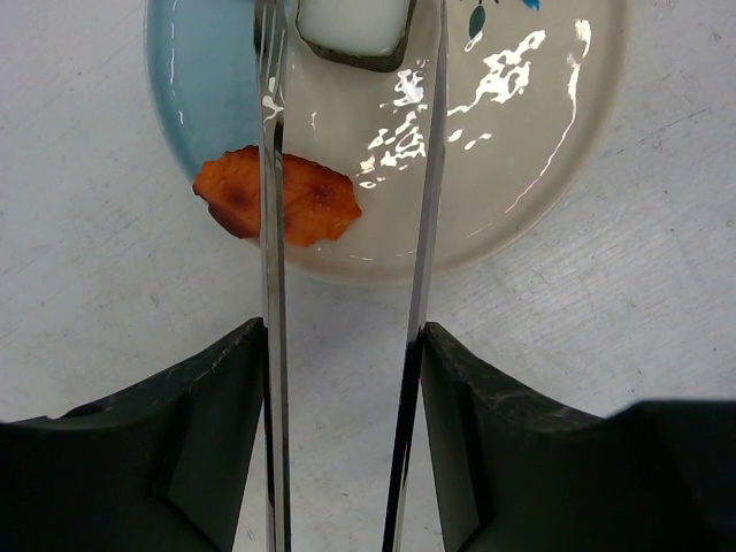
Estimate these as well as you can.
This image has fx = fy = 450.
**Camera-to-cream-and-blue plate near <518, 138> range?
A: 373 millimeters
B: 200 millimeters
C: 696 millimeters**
B

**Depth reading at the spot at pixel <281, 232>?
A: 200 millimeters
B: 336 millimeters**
A

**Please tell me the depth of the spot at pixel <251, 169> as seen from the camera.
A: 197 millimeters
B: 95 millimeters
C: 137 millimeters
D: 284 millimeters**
A

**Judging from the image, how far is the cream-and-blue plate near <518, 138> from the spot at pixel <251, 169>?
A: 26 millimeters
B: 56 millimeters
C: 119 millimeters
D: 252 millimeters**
C

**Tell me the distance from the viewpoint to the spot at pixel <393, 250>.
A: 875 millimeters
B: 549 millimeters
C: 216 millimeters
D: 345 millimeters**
C

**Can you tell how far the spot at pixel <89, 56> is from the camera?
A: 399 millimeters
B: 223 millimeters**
B

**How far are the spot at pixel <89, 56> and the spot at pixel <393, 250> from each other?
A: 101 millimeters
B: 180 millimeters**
B

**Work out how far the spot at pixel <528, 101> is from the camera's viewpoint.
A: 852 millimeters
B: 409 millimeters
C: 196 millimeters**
C

